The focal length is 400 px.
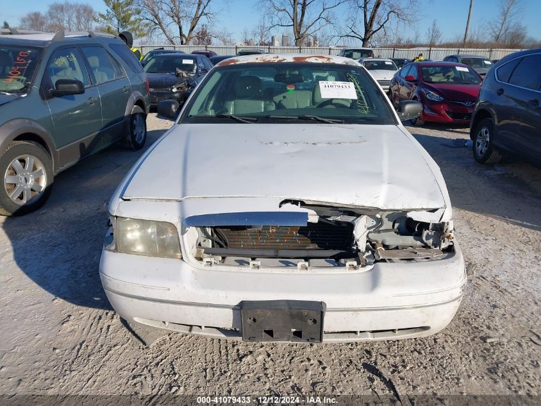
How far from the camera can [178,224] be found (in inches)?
80.5

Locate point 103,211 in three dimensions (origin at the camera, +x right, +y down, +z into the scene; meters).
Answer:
(-1.76, 0.09, 4.27)

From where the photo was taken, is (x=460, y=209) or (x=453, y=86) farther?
(x=453, y=86)

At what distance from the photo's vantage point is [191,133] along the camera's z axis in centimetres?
302

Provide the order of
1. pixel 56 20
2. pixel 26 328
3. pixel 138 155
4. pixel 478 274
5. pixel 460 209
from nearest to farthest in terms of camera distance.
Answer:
pixel 26 328 < pixel 478 274 < pixel 460 209 < pixel 138 155 < pixel 56 20

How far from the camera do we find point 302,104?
347cm

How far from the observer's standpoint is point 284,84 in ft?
11.8

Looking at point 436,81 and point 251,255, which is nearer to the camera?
point 251,255

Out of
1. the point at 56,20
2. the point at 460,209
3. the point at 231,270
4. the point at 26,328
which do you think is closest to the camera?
the point at 231,270

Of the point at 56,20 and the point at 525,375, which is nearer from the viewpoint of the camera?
the point at 525,375

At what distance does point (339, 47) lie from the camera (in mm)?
32036

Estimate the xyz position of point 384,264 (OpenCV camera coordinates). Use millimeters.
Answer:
(567, 306, 2014)

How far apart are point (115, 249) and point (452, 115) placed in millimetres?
8439

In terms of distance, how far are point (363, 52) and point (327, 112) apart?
1887 cm

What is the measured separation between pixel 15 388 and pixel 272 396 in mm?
1348

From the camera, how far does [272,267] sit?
79.0 inches

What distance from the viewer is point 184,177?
2310mm

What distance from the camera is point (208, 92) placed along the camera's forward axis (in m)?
3.61

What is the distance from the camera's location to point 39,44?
4.68 m

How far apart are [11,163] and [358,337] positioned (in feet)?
12.3

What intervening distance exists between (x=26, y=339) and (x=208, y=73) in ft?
8.31

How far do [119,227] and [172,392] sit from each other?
903 mm

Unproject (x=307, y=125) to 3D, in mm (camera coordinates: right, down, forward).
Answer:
(289, -598, 3117)
